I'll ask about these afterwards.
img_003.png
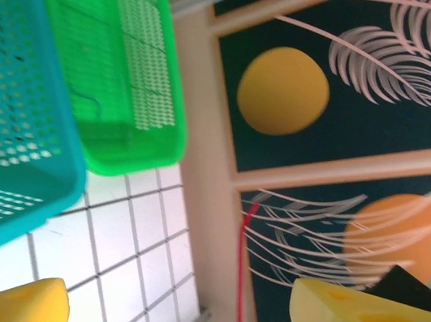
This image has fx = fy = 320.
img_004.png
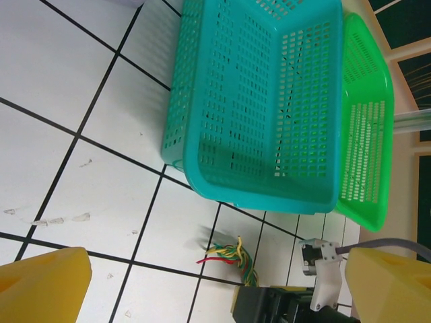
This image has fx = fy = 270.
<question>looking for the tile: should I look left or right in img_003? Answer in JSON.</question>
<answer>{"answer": "left"}</answer>
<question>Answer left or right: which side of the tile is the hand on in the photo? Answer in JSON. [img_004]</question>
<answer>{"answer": "right"}</answer>
